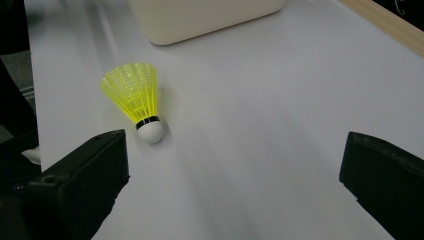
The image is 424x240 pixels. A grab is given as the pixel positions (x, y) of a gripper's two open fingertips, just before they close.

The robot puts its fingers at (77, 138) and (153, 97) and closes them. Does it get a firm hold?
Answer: No

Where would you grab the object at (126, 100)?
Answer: [[98, 91], [162, 88]]

